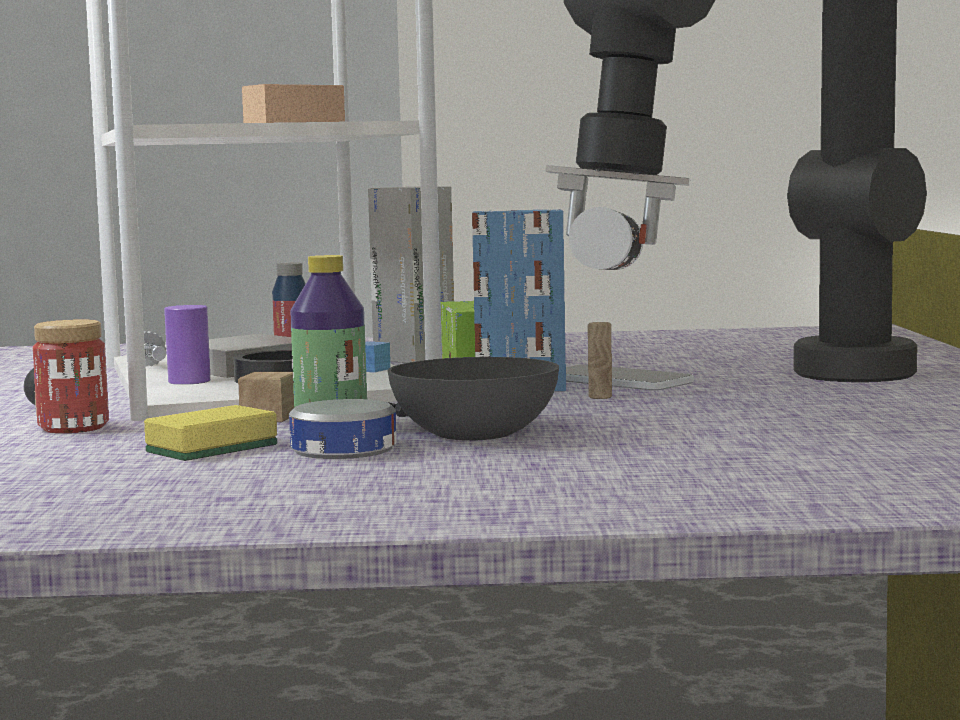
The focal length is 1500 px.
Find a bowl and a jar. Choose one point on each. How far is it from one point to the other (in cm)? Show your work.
Bowl: pixel (474, 399), depth ≈ 119.4 cm
Jar: pixel (70, 376), depth ≈ 130.3 cm
Difference across the image ≈ 35.1 cm
Depth difference = 130.3 − 119.4 = 10.9 cm
Straight-line distance = √(difference across the image² + depth difference²) = √(35.1² + 10.9²) = 36.8 cm
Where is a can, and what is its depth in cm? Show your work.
Pixel: (342, 428)
Opposite edges: (290, 429), (395, 429)
Size in pixels = 395 − 290 = 105 px
Actual size ≈ 8.2 cm
Distance = focal length × actual size / size in pixels = 1500 × 8.2 / 105 = 117.1 cm
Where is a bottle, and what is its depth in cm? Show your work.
Pixel: (328, 336)
Opposite edges: (291, 332), (364, 329)
Size in pixels = √((364 − 291)² + (332 − 329)²) = 73 px
Actual size ≈ 6.2 cm
Distance = focal length × actual size / size in pixels = 1500 × 6.2 / 73 = 127.4 cm
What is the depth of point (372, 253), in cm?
174.0
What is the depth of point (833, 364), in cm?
150.3
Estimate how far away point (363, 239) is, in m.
6.823
